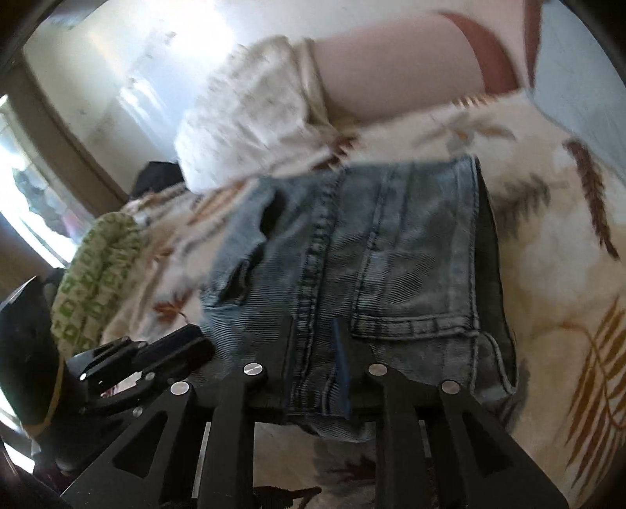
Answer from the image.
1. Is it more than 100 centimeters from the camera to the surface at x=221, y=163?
No.
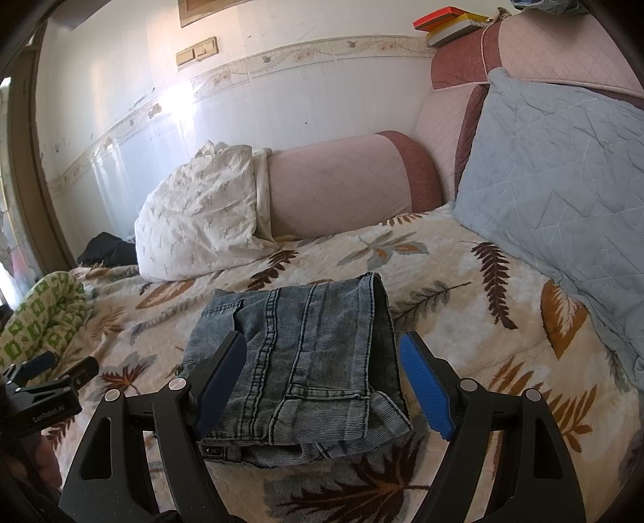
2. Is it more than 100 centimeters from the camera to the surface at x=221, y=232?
No.
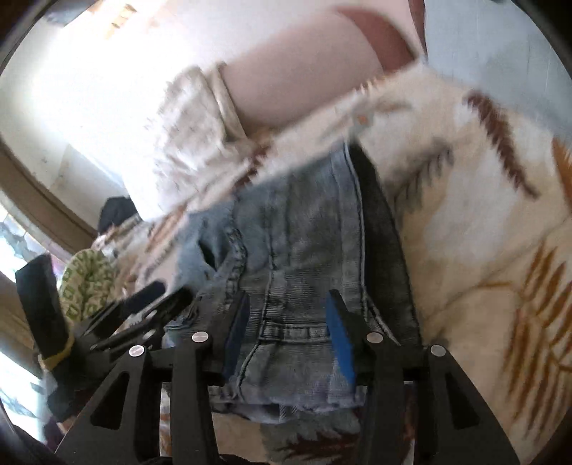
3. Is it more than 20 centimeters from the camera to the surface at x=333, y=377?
No.
